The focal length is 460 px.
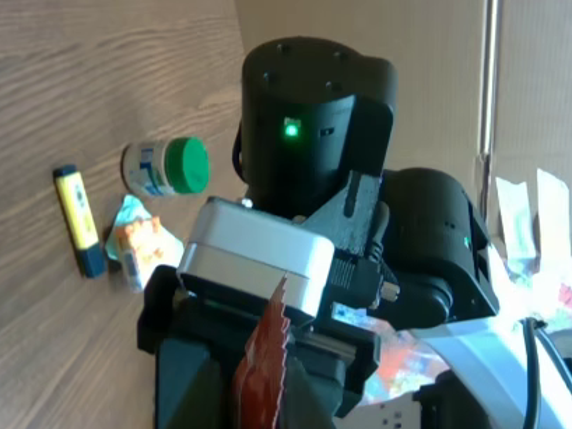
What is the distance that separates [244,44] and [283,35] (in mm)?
78

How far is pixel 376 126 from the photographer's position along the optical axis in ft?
0.646

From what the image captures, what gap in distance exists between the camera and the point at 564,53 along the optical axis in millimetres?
774

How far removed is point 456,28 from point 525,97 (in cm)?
16.6

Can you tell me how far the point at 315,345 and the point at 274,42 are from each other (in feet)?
0.450

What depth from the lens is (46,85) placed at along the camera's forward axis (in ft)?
1.354

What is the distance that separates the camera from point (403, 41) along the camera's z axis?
2.677 feet

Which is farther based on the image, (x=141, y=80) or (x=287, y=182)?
(x=141, y=80)

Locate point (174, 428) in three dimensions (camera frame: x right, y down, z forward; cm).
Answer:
(-1.6, 3.1, 6.4)

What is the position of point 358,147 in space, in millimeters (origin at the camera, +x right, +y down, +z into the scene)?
(32, -30, 206)

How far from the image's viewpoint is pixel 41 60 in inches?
16.07

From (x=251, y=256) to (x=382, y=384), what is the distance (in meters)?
1.124

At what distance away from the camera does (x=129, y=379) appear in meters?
0.515

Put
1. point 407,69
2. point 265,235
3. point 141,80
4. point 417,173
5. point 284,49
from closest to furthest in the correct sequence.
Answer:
point 265,235
point 284,49
point 417,173
point 141,80
point 407,69

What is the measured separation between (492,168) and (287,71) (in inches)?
30.63

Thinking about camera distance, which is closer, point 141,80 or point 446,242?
point 446,242

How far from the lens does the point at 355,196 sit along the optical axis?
21.2 cm

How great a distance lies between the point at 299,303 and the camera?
13.6 centimetres

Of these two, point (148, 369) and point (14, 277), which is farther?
point (148, 369)

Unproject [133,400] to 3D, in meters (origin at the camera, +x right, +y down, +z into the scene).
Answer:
(-0.181, 0.221, 0.520)

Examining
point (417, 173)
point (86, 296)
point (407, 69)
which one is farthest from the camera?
point (407, 69)

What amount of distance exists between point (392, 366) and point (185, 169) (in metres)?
0.840

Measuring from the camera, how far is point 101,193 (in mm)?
483
